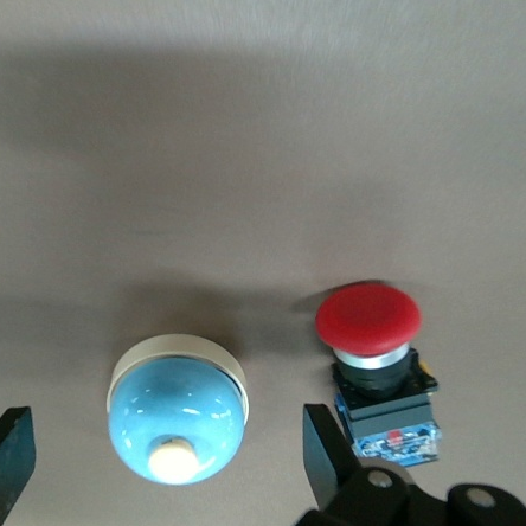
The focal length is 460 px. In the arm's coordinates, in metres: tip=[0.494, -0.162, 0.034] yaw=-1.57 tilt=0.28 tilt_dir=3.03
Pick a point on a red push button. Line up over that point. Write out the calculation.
Red push button: at (373, 364)
Where the gripper would land: (171, 386)
Offset right in the image ≈ 0.075 m
Offset up in the image ≈ 0.014 m
Image right, in the arm's axes = (cos(yaw), sin(yaw)) = (cos(-1.57), sin(-1.57)) = (0.001, -1.000)
Image up, in the arm's axes = (-sin(yaw), cos(yaw)) = (1.000, 0.001)
Move = offset right × image right + offset up × image up = 0.075 × (0.001, -1.000) + 0.014 × (1.000, 0.001) = (0.014, -0.075) m
Target = tip + move = (0.494, -0.162) + (0.014, -0.075) = (0.508, -0.237) m
Length of the move = √(0.014² + (-0.075)²) = 0.076 m
Lined up before the move (within 0.02 m)? 0.076 ≥ 0.02, so no
